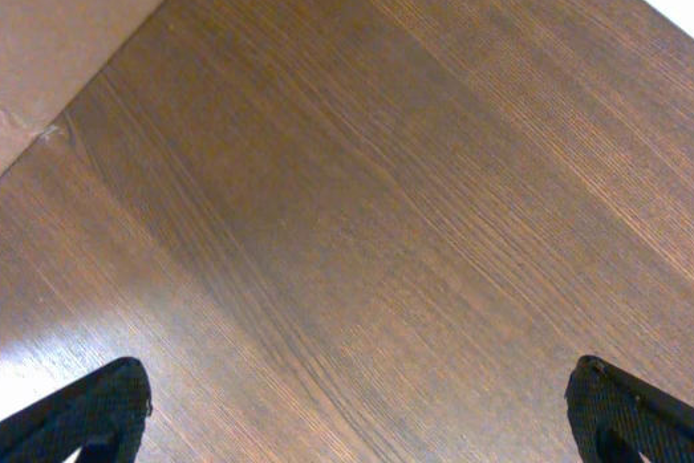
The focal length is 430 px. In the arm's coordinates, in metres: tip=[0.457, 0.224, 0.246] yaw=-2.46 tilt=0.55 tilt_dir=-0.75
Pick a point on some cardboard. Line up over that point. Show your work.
Cardboard: pixel (31, 37)
Spot straight below the gripper: (389, 295)
Gap right in the image ≈ -0.278 m
Gap up in the image ≈ 0.199 m
Image right, in the arm's axes = (cos(yaw), sin(yaw)) = (cos(-2.46), sin(-2.46)) = (-0.777, -0.630)
Image up, in the arm's axes = (-sin(yaw), cos(yaw)) = (0.630, -0.777)
Move = gap right × image right + gap up × image up = -0.278 × (-0.777, -0.630) + 0.199 × (0.630, -0.777) = (0.341, 0.021) m
Goal = tip + move = (0.457, 0.224) + (0.341, 0.021) = (0.798, 0.245) m
Distance to move = √(0.341² + 0.021²) = 0.342 m
Lined up to begin with (within 0.02 m)? 0.342 ≥ 0.02, so no
